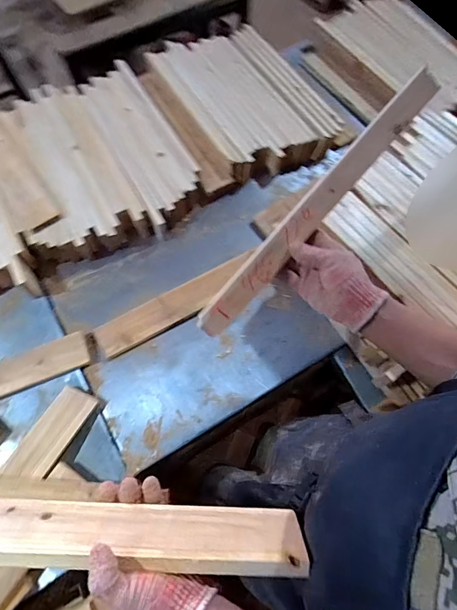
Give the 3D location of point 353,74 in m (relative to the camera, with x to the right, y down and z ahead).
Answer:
(0.480, -0.889, 1.410)

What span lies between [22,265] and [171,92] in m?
0.649

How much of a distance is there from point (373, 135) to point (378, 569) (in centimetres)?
48.8

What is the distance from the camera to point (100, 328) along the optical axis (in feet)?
2.788

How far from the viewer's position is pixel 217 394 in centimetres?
80.2

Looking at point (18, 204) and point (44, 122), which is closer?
point (18, 204)

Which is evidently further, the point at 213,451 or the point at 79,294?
the point at 213,451

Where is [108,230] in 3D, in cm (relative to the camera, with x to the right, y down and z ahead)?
(-28.5, -17.8, 86.9)

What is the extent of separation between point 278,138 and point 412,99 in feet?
1.736

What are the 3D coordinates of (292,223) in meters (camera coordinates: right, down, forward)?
(0.088, -0.113, 0.503)

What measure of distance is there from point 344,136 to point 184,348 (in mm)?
770

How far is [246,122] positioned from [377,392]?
30.64 inches

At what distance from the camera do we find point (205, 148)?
995 mm

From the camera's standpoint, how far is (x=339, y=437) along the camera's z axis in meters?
0.528

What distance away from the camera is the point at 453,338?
1.508 feet

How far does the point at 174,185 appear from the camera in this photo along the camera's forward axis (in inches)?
36.48

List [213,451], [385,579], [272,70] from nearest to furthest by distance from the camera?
[385,579] < [272,70] < [213,451]

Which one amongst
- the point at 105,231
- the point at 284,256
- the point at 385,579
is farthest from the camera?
the point at 105,231

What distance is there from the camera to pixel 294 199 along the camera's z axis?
96.8 centimetres

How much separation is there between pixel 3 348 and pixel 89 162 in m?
0.500

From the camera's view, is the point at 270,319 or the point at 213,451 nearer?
the point at 270,319

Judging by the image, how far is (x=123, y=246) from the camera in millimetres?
907

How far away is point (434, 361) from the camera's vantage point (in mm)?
470
